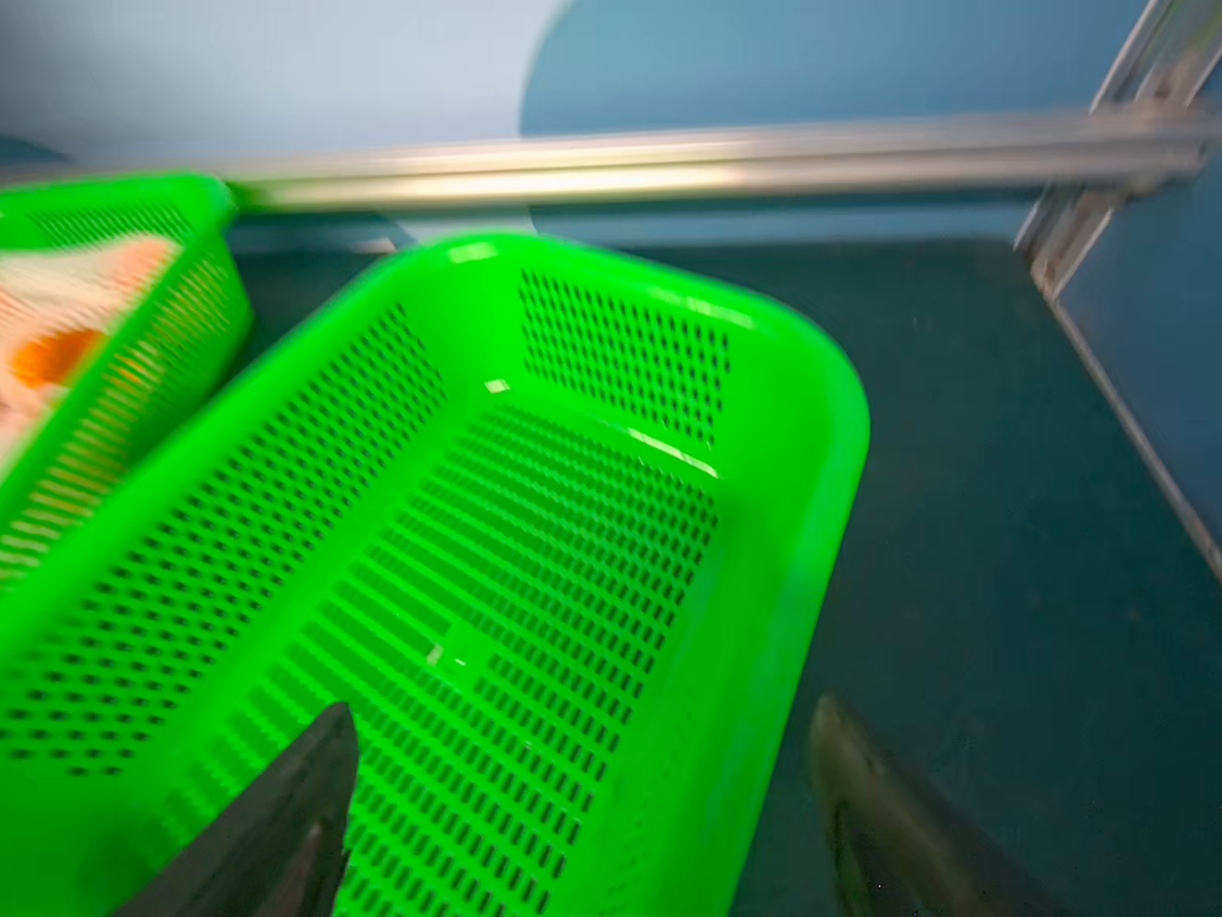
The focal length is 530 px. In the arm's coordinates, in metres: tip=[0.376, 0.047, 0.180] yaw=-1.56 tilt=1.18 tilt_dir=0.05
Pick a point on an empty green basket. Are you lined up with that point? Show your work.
Empty green basket: pixel (821, 484)
Spot straight below the gripper: (613, 850)
Error right in the picture ≈ 0.088 m
Error up in the picture ≈ 0.099 m
Picture right, in the arm's axes = (cos(yaw), sin(yaw)) = (cos(-1.56), sin(-1.56)) = (0.011, -1.000)
Picture up, in the arm's axes = (-sin(yaw), cos(yaw)) = (1.000, 0.011)
Move = error right × picture right + error up × picture up = 0.088 × (0.011, -1.000) + 0.099 × (1.000, 0.011) = (0.100, -0.087) m
New position = tip + move = (0.376, 0.047) + (0.100, -0.087) = (0.476, -0.040) m
Length of the move = √(0.100² + (-0.087)²) = 0.133 m
Lined up (within 0.02 m)? 0.133 ≥ 0.02, so no
